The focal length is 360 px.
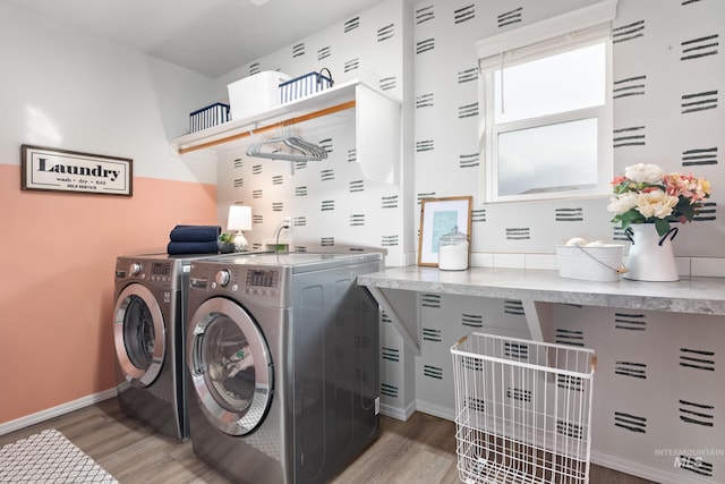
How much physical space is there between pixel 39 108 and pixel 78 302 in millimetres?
1266

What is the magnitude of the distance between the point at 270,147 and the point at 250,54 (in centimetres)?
101

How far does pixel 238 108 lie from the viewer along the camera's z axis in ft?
8.30

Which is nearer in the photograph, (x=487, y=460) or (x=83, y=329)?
(x=487, y=460)

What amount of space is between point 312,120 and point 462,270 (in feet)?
4.74

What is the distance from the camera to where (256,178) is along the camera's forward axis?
9.95 feet

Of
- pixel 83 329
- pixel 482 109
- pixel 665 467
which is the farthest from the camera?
pixel 83 329

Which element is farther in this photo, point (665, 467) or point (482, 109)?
point (482, 109)

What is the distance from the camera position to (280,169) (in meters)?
2.87

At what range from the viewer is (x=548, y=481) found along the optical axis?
5.11 feet

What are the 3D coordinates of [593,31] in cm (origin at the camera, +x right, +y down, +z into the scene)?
(112, -103, 177)

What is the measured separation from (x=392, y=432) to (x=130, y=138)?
2.75 meters

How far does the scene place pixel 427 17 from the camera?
2.21 m

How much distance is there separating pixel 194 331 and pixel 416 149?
5.35 ft

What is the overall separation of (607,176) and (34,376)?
347 centimetres

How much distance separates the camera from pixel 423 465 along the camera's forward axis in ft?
5.79

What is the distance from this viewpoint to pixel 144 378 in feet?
6.86

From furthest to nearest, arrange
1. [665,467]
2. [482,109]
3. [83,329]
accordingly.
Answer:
[83,329] > [482,109] > [665,467]

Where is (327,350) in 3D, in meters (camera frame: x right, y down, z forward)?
(-0.16, 0.50, 1.67)

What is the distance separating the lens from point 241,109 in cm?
251

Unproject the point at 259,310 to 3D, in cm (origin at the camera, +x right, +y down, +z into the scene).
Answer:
(-43, 28, 151)

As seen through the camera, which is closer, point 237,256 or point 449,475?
point 449,475

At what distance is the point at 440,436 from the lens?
200cm
